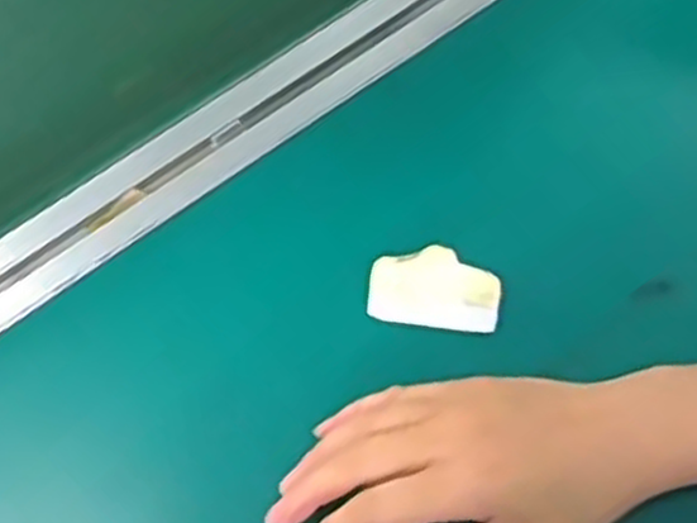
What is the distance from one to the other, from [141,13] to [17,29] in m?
0.15

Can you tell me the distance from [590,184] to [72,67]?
0.79 m

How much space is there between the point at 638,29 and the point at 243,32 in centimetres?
68.4

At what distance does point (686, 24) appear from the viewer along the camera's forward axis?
0.53m

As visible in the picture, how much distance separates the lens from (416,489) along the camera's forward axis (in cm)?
35.1

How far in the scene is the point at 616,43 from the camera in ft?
1.82

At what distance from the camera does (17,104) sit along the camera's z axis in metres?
1.22

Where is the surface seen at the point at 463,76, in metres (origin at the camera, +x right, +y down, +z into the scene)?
(0.074, -0.118, 0.612)

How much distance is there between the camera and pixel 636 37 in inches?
21.48

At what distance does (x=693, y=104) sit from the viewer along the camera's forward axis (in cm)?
54.5

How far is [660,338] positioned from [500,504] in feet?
1.00

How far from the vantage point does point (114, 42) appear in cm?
117.5

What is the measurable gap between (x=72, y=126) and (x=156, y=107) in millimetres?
118

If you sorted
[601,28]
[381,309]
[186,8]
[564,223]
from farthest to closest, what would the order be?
[186,8] > [564,223] > [601,28] > [381,309]

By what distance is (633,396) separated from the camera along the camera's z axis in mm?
368

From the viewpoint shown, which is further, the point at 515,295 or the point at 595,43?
the point at 515,295

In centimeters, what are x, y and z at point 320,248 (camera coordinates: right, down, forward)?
(-2.0, -0.9, 67.8)

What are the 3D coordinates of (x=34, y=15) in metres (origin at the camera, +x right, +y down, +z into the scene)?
(-0.376, -0.294, 1.153)

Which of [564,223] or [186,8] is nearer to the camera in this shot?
[564,223]

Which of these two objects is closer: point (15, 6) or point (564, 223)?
point (564, 223)

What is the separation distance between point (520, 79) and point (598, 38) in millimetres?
56

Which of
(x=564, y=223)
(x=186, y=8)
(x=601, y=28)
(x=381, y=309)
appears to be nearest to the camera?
(x=381, y=309)

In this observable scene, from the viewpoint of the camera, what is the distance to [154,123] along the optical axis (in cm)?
122.6
